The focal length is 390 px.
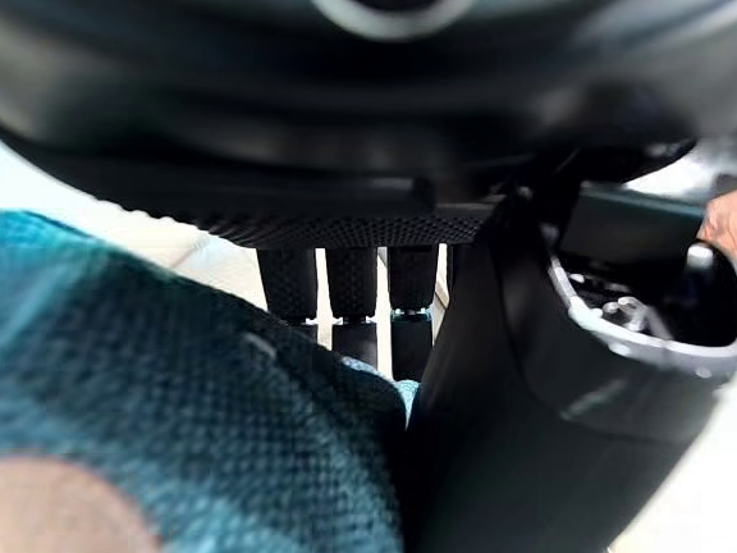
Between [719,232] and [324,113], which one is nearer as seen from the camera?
[324,113]

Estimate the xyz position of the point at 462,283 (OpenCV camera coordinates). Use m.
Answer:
(0.017, 0.001, 0.067)

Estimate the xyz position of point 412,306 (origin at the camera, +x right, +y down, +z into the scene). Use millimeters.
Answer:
(17, 12, 149)

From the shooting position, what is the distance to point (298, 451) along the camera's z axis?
68 mm

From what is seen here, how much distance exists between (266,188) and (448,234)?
1.72 inches

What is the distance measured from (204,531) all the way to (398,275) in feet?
0.329

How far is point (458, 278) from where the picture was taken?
0.224 ft

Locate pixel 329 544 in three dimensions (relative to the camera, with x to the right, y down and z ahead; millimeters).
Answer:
(-6, 44, 64)

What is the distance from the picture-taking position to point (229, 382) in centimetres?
6.5

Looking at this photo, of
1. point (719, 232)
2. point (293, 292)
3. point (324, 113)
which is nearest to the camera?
point (324, 113)

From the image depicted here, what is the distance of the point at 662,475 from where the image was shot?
5.8 centimetres

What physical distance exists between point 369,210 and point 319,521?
0.052 m

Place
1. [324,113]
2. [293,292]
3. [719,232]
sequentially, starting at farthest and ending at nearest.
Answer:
1. [719,232]
2. [293,292]
3. [324,113]

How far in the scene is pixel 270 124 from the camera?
53 mm

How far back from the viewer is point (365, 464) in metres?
0.076

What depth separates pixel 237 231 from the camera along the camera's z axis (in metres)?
0.084

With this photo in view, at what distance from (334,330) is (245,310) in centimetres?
7.2

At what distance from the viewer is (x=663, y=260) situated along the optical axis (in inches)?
2.20

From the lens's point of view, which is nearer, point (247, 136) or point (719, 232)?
point (247, 136)

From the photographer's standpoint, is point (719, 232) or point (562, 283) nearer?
point (562, 283)

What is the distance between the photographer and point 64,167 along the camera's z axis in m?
0.059
